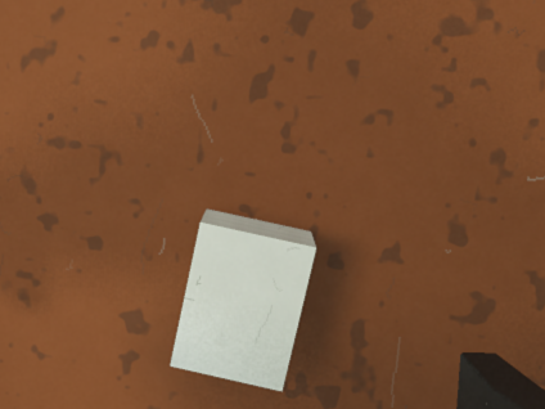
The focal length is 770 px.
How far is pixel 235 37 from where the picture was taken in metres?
0.20

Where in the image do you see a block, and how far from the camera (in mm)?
(243, 299), 187 mm

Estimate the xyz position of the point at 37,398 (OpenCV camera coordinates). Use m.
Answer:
(-0.066, 0.055, 0.212)

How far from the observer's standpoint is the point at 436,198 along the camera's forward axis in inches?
8.08

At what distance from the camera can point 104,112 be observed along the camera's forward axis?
201 millimetres

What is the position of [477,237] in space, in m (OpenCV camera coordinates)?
(0.053, 0.009, 0.207)

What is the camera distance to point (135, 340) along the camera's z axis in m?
0.21

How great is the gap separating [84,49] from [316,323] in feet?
0.31

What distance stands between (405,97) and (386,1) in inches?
0.96

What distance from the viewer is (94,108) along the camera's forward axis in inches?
7.90

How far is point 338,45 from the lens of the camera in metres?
0.20

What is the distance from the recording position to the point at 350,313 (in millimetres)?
210

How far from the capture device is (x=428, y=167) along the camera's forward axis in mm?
204
